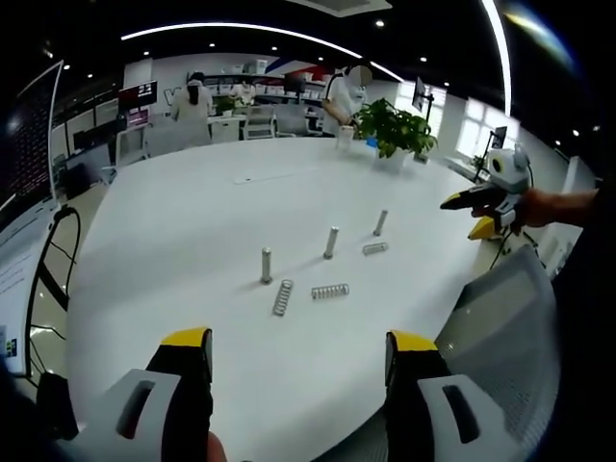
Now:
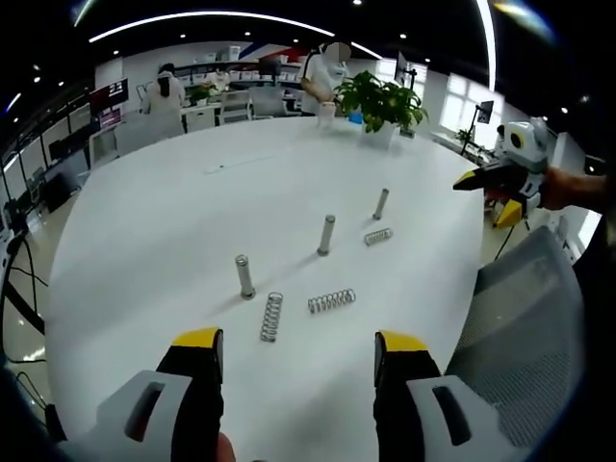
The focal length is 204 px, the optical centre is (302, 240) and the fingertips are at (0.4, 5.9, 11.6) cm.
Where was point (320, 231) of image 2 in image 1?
[326, 239]
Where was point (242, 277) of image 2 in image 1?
[264, 265]
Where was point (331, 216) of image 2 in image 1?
[336, 227]
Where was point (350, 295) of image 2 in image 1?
[345, 288]
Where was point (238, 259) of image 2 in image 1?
[264, 249]
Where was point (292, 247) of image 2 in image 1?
[302, 249]
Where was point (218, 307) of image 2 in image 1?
[238, 289]
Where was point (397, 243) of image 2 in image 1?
[392, 255]
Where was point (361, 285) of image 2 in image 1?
[355, 283]
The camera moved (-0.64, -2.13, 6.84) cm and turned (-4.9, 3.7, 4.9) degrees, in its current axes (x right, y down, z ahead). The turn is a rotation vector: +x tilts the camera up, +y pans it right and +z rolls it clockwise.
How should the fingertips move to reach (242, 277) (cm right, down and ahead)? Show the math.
Match in image 1: (264, 265)
Lens distortion: small
Corrected for the turn = (264, 265) rotated by (4.9, -3.7, -4.9) degrees = (252, 251)
Shift in y = 251 - 277 = -26 px
Pixels from centre = 251 - 240 = 11 px
Depth = (focal length * move down - pixels from centre * move ahead) / shift = (204 * (-2.13) - 11 * 6.84) / (-26) = (-434.52 - 75.24) / (-26) = -509.76 / (-26) = 19.6 cm
Right of the camera: about -6.1 cm
Down from the camera: about 3.8 cm
Offset = (right, down, depth) - fingertips = (-6.1, 3.8, 19.6) - (0.4, 5.9, 11.6) = (-6.5, -2.1, 8.0) cm
Between the fingers? no
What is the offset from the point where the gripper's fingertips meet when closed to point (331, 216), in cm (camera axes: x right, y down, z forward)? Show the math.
Match in image 1: (336, 227)
Lens distortion: too large to triangulate
Depth: about 23.8 cm
Right of the camera = (x - centre x) * depth / focal length = (331 - 302) * 23.8 / 204 = 3.4 cm
Down from the camera = (y - centre y) * depth / focal length = (216 - 240) * 23.8 / 204 = -2.8 cm
Offset = (right, down, depth) - fingertips = (3.4, -2.8, 23.8) - (0.4, 5.9, 11.6) = (3.0, -8.7, 12.2) cm
Between the fingers? no
